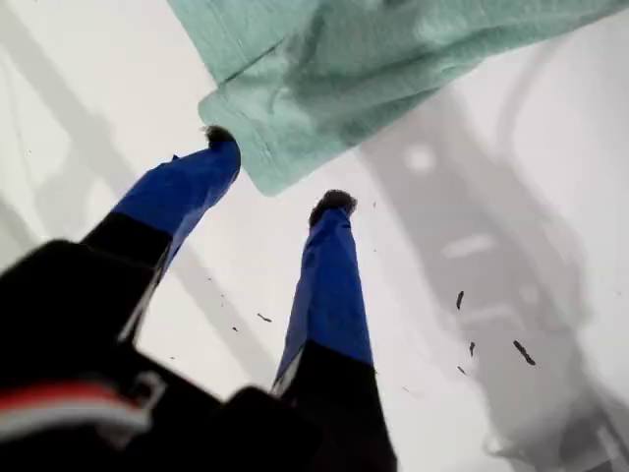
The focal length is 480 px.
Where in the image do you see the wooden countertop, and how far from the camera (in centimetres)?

This photo doesn't show any wooden countertop.

